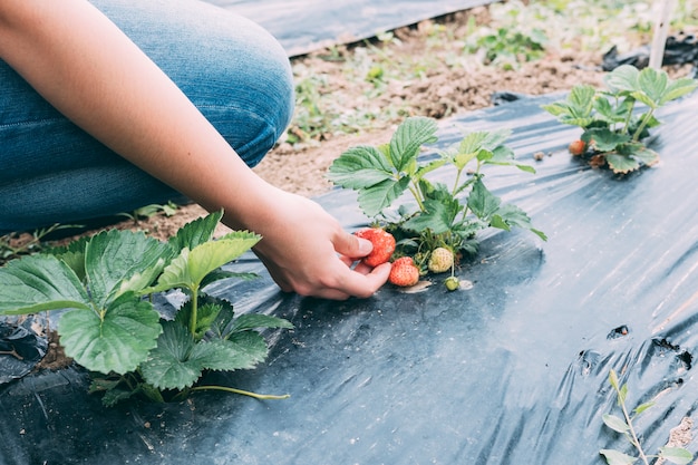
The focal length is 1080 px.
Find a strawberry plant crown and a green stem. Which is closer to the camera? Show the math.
Strawberry plant crown: at (430, 197), depth ≈ 120.0 cm
Green stem: at (243, 393), depth ≈ 100.8 cm
Compare the depths: 100.8 < 120.0
Answer: green stem
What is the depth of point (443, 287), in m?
1.153
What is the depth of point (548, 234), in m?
1.238
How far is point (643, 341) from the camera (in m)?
1.075
